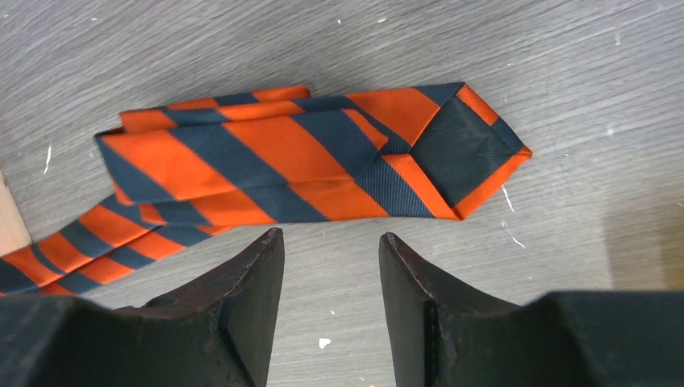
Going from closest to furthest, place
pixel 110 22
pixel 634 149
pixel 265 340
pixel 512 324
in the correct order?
pixel 512 324, pixel 265 340, pixel 634 149, pixel 110 22

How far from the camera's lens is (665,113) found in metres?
0.155

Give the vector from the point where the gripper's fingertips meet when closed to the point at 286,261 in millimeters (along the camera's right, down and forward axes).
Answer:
(-31, 24, 80)

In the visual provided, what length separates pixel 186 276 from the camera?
0.838ft

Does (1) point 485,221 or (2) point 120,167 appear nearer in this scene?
(2) point 120,167

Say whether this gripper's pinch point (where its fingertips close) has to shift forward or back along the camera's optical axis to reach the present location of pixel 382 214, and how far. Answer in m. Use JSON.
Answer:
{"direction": "forward", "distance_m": 0.038}

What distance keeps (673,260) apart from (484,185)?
0.329 ft

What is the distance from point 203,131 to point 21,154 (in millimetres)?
197

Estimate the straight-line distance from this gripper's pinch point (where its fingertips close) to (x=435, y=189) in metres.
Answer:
0.066

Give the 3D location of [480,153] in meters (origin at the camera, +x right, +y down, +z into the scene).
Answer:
(0.071, -0.022, 0.173)

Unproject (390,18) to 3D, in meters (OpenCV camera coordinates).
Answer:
(0.026, -0.088, 0.171)

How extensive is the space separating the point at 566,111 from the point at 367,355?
18.8 cm

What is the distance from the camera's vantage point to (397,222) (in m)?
0.203

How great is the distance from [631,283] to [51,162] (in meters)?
0.379

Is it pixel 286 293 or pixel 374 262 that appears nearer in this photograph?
pixel 374 262

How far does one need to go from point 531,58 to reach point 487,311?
0.143 meters

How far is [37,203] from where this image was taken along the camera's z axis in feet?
0.887

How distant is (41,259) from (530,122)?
35.2cm

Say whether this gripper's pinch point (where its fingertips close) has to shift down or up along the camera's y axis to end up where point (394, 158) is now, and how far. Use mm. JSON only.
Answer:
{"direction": "up", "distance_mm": 38}

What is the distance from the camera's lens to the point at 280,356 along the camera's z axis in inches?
10.12

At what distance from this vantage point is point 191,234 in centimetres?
23.5

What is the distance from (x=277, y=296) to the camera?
0.422ft

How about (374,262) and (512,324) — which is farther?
(374,262)

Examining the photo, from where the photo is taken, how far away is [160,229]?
0.239 metres

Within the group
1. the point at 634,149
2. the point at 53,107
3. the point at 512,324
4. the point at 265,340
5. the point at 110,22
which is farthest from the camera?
the point at 53,107

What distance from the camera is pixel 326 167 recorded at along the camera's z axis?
168 millimetres

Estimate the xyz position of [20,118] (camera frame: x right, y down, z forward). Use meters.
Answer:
(-0.228, -0.057, 0.248)
